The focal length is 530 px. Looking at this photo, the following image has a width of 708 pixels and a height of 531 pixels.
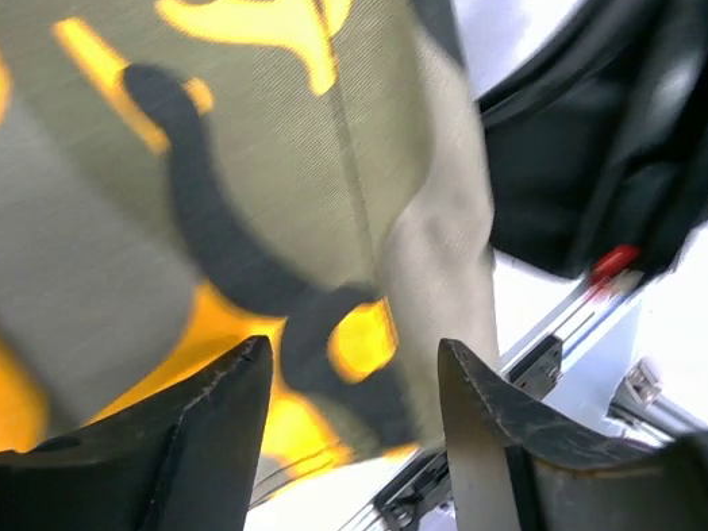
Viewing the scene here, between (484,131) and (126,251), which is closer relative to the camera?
(126,251)

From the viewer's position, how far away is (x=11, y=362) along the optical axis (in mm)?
127

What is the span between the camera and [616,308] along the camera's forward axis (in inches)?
19.40

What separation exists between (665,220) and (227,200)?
0.13 metres

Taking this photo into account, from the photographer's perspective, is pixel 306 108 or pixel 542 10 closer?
pixel 306 108

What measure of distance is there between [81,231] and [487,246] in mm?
128

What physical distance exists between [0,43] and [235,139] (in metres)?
0.05

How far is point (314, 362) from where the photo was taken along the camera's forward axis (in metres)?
0.18

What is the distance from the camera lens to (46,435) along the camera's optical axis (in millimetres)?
140

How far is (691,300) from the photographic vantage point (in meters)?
0.55

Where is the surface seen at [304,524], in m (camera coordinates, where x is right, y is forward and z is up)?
(-0.030, 0.320, -0.160)

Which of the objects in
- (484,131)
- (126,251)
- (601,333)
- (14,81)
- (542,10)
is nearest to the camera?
(14,81)

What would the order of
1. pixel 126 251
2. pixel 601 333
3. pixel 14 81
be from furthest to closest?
pixel 601 333 > pixel 126 251 > pixel 14 81

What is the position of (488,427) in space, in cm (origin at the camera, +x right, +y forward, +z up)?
(2.1, 8.2, -2.6)

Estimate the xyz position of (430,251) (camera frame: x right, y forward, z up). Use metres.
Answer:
(0.027, 0.184, 0.005)

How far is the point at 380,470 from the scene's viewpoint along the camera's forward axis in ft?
1.14

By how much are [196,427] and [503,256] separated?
0.14 meters

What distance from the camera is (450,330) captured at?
0.655 ft

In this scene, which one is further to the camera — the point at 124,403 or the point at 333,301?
the point at 333,301

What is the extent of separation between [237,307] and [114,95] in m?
0.07

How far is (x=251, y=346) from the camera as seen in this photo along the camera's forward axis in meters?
0.13

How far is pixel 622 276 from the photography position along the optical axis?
0.17 m

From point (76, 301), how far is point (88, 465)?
0.08 meters
